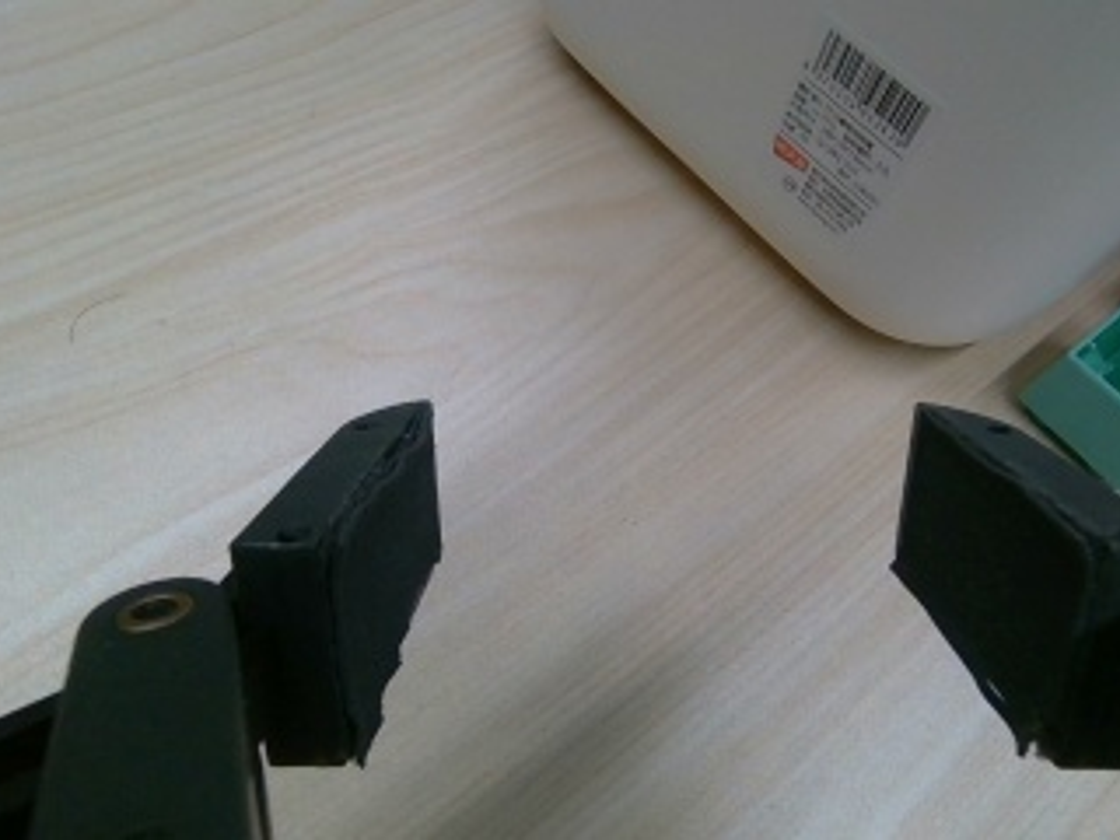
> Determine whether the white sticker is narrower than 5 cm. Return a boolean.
True
